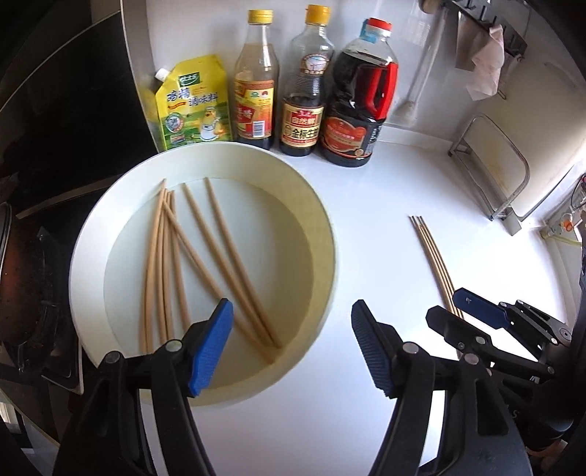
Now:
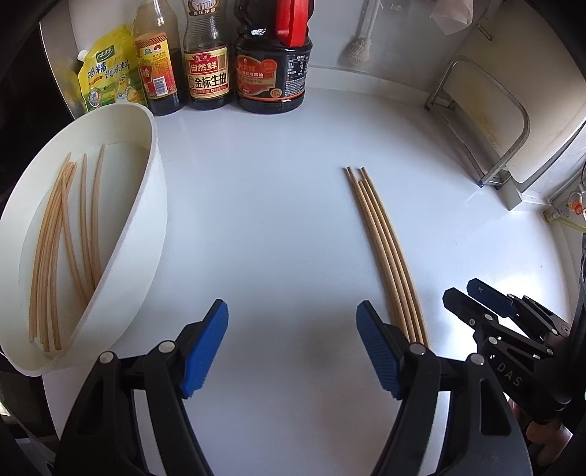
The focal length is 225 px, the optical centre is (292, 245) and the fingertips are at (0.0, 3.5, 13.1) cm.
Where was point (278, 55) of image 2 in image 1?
[367, 124]
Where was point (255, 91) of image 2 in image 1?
[343, 149]
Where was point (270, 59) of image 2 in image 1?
[362, 126]
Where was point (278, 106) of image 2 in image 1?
[354, 161]
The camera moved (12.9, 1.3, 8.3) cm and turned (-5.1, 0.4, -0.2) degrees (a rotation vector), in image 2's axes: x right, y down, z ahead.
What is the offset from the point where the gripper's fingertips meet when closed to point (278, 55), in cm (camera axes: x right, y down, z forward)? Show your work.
Same point in image 1: (367, 124)
Lens distortion: too large to triangulate
Depth ~ 18.8 cm
Right of the camera ~ -1.6 cm
Down from the camera ~ -21.8 cm
Offset = (right, down, depth) - fingertips = (-1.6, -21.8, 18.8) - (0.0, 3.5, 13.1) = (-1.6, -25.3, 5.7) cm
Between the fingers? no
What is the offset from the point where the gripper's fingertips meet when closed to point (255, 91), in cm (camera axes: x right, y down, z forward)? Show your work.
Same point in image 1: (343, 149)
Lens distortion: too large to triangulate
Depth ~ 23.6 cm
Right of the camera ~ -4.7 cm
Down from the camera ~ -19.7 cm
Offset = (right, down, depth) - fingertips = (-4.7, -19.7, 23.6) - (0.0, 3.5, 13.1) = (-4.7, -23.2, 10.5) cm
Between the fingers? no
